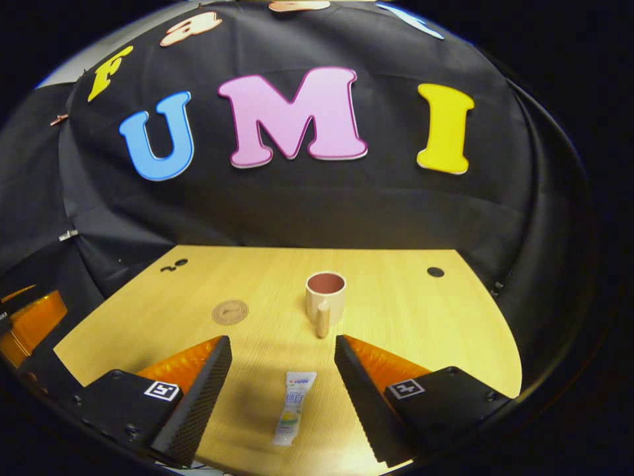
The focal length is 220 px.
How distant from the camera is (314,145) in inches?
19.26

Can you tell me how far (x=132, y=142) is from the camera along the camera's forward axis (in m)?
0.428

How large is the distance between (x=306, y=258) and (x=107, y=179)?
2.848ft

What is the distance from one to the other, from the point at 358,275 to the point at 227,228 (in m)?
0.453

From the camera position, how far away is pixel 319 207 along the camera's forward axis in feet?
1.961

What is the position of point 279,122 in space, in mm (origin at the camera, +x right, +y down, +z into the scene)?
(-79, -324, 452)

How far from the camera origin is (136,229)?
0.656m

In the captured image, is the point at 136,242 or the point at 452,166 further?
the point at 136,242

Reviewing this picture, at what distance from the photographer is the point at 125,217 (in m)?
0.614

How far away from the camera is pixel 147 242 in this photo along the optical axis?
69.6cm

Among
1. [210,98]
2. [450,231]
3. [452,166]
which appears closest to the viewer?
[210,98]

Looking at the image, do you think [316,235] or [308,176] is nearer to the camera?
[308,176]

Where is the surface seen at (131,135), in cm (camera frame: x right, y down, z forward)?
(-57.5, -39.7, 41.1)

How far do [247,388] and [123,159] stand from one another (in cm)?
85.3

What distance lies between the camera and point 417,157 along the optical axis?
0.490 metres

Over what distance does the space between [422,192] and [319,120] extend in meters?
0.349

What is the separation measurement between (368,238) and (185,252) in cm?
68.4

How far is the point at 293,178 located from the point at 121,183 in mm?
670

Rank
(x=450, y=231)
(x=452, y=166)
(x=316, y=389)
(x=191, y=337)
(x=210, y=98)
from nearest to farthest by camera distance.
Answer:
(x=316, y=389)
(x=191, y=337)
(x=210, y=98)
(x=452, y=166)
(x=450, y=231)

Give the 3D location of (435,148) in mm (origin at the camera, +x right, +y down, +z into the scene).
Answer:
(333, -270, 466)

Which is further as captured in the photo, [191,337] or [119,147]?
[119,147]

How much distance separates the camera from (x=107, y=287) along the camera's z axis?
587 millimetres

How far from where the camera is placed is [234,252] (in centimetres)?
71.8
